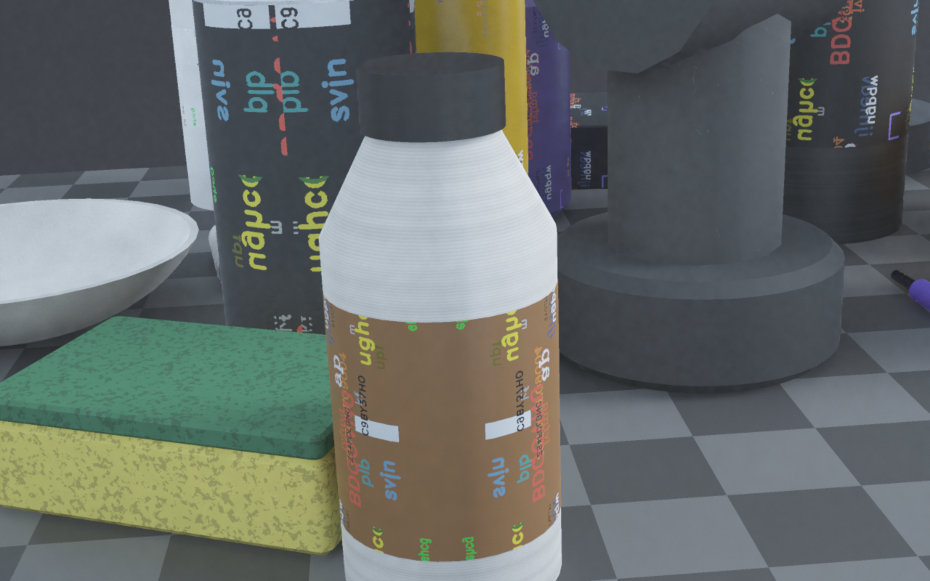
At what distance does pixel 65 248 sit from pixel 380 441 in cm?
29.3

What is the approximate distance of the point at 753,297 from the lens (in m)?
0.365

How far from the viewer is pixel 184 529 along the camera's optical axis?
306 mm

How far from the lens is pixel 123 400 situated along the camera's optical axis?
310 mm

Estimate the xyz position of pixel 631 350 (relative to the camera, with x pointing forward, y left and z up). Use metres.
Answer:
(0.377, -0.049, -0.018)

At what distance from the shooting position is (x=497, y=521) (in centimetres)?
26.4

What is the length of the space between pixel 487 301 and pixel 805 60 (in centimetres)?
29.0

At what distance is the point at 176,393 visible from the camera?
0.313m

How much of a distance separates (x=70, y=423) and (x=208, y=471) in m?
0.038

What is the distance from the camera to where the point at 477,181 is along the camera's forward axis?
24.8cm

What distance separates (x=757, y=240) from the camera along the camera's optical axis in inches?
15.13

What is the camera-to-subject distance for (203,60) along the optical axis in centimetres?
37.3

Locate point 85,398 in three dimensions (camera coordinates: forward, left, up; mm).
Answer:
(312, 93, -27)

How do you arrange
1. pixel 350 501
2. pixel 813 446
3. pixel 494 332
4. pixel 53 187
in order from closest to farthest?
pixel 494 332, pixel 350 501, pixel 813 446, pixel 53 187

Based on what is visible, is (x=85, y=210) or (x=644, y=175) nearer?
(x=644, y=175)

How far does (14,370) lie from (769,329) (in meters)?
0.241

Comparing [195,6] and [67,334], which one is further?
[67,334]
